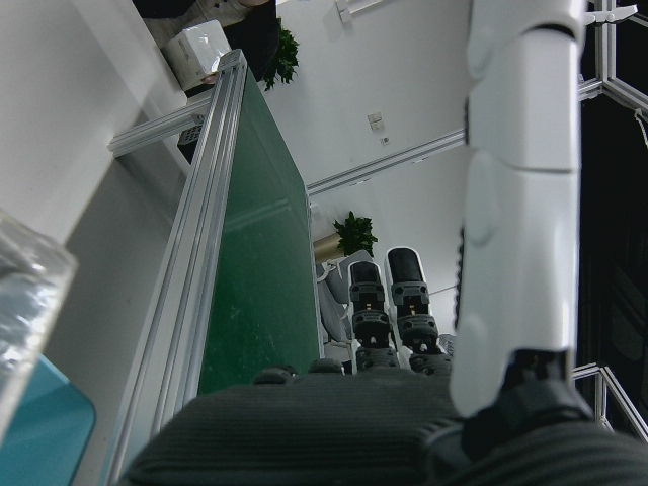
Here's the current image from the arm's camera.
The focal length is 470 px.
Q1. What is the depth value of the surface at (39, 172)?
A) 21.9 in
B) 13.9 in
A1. A

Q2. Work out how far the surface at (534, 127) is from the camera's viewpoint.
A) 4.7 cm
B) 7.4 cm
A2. B

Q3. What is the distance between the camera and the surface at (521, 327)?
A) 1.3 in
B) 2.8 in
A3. B

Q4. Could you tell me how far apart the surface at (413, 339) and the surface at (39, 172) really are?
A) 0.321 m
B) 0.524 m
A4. B

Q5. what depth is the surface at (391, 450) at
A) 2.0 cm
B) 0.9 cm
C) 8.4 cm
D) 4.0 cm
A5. C

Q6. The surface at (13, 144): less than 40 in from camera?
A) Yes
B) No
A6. A

